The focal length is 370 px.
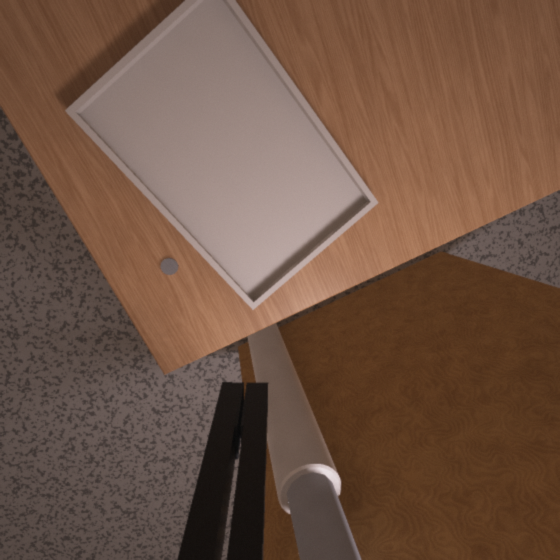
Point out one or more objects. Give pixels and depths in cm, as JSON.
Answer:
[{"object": "coin", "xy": [169, 266], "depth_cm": 41.4}, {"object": "tray", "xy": [225, 147], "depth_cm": 39.0}]

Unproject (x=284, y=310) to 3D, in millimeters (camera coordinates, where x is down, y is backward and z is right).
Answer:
(38, -452, 6)

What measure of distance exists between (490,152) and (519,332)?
451 mm

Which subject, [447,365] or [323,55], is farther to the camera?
[447,365]

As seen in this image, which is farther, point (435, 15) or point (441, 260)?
point (441, 260)

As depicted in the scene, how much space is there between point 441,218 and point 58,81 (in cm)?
44.1

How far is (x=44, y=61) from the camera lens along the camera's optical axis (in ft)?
1.142

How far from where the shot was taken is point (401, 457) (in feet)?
1.926

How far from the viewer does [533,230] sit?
4.191 ft

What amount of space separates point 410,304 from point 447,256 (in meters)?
0.293

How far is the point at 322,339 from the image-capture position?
1028 millimetres

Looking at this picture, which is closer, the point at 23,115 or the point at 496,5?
the point at 23,115

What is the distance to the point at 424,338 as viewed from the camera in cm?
84.3

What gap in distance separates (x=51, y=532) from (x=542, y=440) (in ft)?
5.034

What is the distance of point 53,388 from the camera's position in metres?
1.146

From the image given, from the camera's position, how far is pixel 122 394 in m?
1.188

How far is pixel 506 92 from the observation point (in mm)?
427

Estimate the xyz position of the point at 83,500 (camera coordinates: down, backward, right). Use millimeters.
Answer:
(759, -1264, -677)
